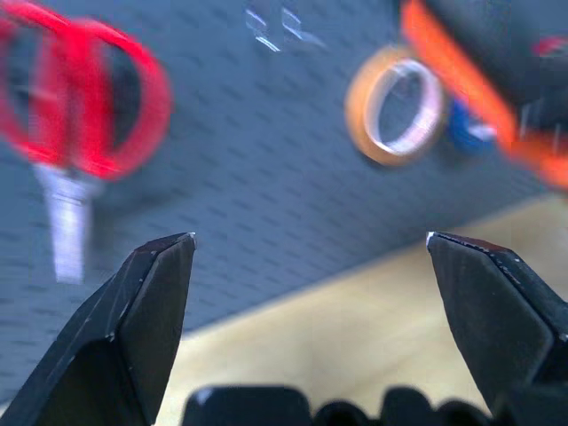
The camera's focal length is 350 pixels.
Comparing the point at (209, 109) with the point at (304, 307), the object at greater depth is the point at (304, 307).
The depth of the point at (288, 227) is 342 millimeters.
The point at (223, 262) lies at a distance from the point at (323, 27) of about 214 millimeters.
